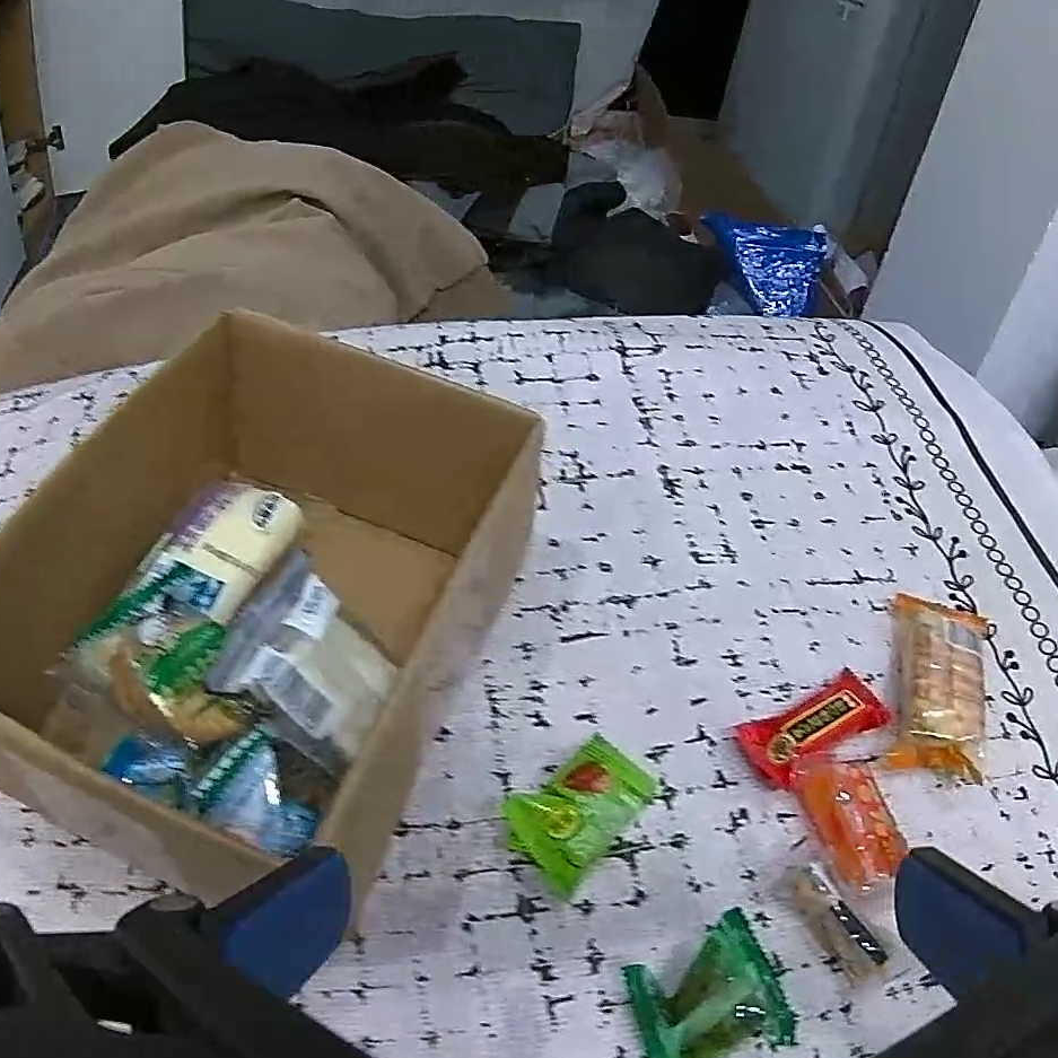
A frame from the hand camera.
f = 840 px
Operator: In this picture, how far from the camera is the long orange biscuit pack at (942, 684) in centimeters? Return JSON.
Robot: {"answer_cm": 35}
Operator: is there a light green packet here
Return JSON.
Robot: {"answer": true}
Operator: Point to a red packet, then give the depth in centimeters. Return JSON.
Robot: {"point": [813, 727], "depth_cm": 34}
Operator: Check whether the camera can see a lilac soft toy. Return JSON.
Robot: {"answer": false}
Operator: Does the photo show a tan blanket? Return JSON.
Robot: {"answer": true}
